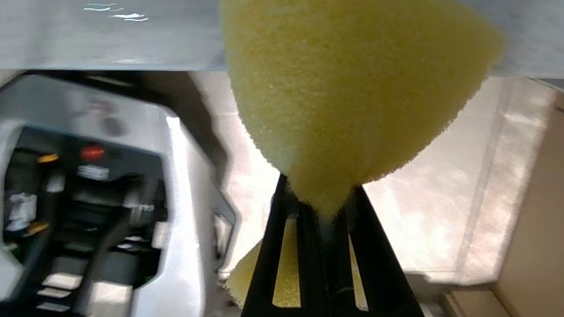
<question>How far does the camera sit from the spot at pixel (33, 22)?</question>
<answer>16.5 cm</answer>
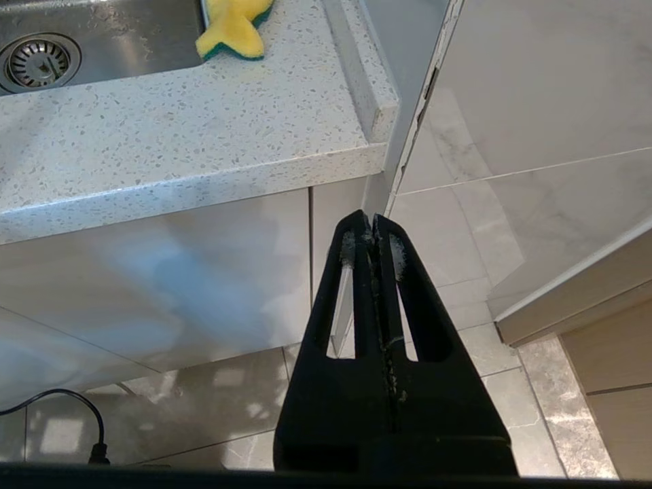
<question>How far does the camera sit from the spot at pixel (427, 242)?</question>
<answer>49.7 cm</answer>
